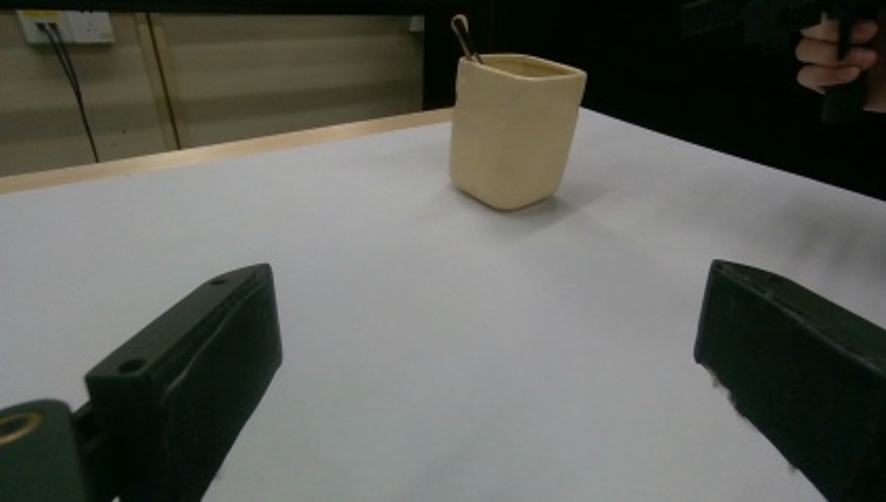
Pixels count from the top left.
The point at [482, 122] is seven centimetres above the table.
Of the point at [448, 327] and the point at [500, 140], the point at [500, 140] is higher.
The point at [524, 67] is ten centimetres above the table.
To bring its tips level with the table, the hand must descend eleven centimetres.
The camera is eighteen centimetres above the table.
